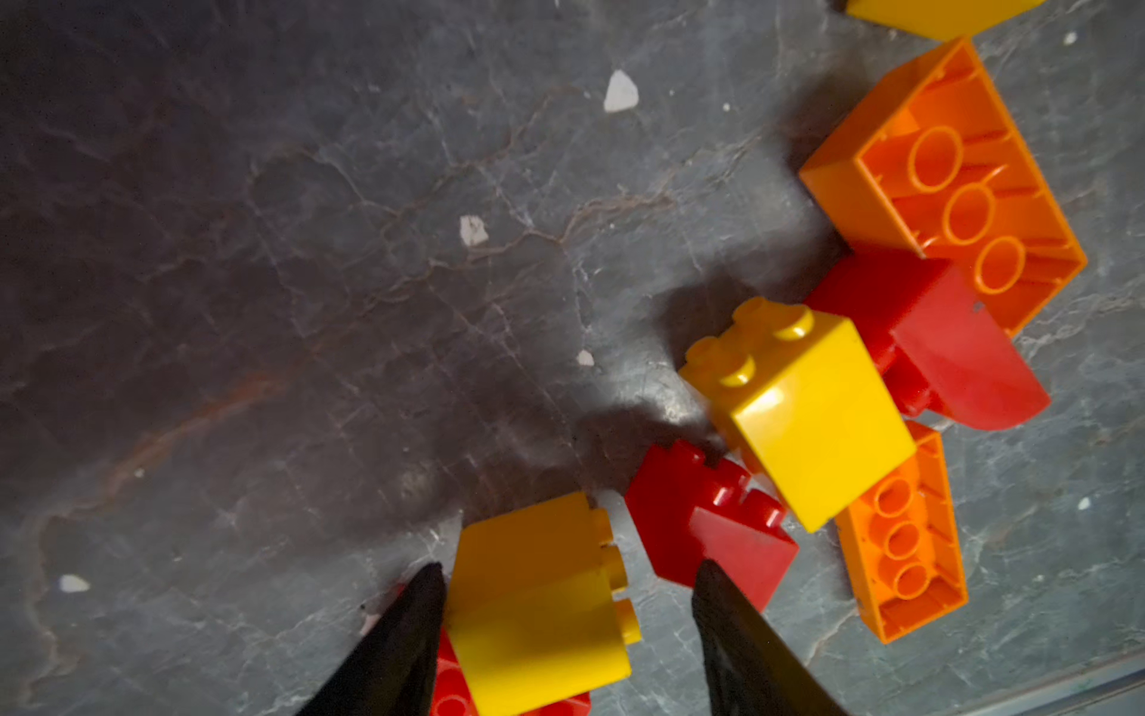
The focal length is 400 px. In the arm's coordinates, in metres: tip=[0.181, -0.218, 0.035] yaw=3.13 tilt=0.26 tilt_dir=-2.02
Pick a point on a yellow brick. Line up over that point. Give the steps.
Yellow brick: pixel (532, 620)
Spot straight below the gripper: (564, 588)
Gap right in the image ≈ -0.008 m
Gap up in the image ≈ -0.006 m
Image right, in the arm's axes = (cos(yaw), sin(yaw)) = (cos(3.13), sin(3.13)) = (-1.000, 0.012)
Image up, in the arm's axes = (-sin(yaw), cos(yaw)) = (-0.012, -1.000)
Move = gap right × image right + gap up × image up = -0.008 × (-1.000, 0.012) + (-0.006) × (-0.012, -1.000) = (0.008, 0.006) m
Goal = tip + move = (0.181, -0.218) + (0.008, 0.006) = (0.189, -0.212) m
Distance to move = √(0.008² + 0.006²) = 0.010 m
Lined up already (within 0.02 m)? 0.010 < 0.02, so yes
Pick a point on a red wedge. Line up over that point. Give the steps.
Red wedge: pixel (712, 527)
Spot straight below the gripper: (564, 588)
Gap right in the image ≈ 0.034 m
Gap up in the image ≈ 0.013 m
Image right, in the arm's axes = (cos(yaw), sin(yaw)) = (cos(3.13), sin(3.13)) = (-1.000, 0.012)
Image up, in the arm's axes = (-sin(yaw), cos(yaw)) = (-0.012, -1.000)
Move = gap right × image right + gap up × image up = 0.034 × (-1.000, 0.012) + 0.013 × (-0.012, -1.000) = (-0.034, -0.013) m
Goal = tip + move = (0.181, -0.218) + (-0.034, -0.013) = (0.147, -0.231) m
Distance to move = √((-0.034)² + (-0.013)²) = 0.036 m
Lined up already (within 0.02 m)? 0.036 ≥ 0.02, so no
